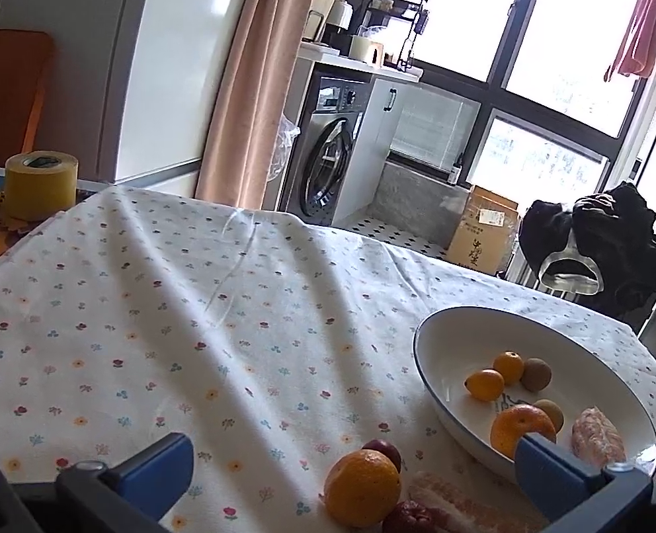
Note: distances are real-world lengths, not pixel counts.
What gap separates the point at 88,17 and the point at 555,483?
1.09 meters

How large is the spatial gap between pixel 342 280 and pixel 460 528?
0.880 feet

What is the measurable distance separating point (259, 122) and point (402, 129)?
5.788ft

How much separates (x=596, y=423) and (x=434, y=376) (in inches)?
5.18

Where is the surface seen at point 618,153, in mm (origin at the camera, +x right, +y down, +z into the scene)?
(1625, -688, 2394)

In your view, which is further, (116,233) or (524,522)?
(116,233)

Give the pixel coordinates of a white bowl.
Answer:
(442, 361)

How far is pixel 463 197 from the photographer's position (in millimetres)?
2746

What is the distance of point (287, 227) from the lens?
21.56 inches

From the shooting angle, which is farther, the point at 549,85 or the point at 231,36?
the point at 549,85

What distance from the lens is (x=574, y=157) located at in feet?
8.44

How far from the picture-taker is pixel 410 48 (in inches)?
104.11

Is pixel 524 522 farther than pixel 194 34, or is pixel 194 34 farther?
pixel 194 34

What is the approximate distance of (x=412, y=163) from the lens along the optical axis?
2.93 m

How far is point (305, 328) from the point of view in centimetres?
37.9

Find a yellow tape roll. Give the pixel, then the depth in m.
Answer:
(41, 184), 0.414 m

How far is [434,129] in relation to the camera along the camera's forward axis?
9.371ft

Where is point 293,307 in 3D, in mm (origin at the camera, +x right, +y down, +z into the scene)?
(-28, 34, 402)

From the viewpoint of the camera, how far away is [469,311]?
15.56 inches
